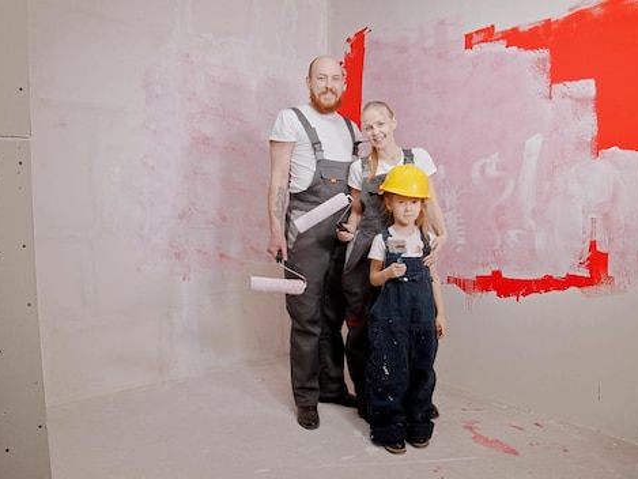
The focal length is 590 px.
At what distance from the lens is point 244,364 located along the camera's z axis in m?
3.09

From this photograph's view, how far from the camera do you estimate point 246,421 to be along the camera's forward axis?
7.71ft

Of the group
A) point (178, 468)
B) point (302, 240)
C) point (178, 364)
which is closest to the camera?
point (178, 468)

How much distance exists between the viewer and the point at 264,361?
3.17 metres

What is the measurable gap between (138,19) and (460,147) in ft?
5.02

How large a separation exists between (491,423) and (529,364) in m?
0.30

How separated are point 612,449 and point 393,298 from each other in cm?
95

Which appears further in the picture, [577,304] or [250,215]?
[250,215]

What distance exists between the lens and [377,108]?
2.10m

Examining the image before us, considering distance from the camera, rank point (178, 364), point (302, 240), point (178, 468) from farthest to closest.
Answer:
point (178, 364), point (302, 240), point (178, 468)

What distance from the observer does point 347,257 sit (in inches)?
87.6

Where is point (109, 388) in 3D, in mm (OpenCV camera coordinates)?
(-932, 665, 2674)

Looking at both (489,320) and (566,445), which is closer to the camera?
(566,445)

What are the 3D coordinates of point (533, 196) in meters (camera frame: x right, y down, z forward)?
(0.86, -0.17, 2.31)

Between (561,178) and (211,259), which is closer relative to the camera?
(561,178)

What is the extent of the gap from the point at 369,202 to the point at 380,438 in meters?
0.85

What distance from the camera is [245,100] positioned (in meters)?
2.99

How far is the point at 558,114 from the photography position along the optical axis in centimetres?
220

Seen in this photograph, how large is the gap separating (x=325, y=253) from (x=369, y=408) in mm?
625

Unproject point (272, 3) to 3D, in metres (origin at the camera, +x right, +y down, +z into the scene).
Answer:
(-0.24, -1.23, 3.06)

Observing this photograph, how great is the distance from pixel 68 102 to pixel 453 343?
6.42 feet

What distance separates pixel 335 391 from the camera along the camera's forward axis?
99.7 inches

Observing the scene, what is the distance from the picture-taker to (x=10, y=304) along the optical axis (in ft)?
4.43
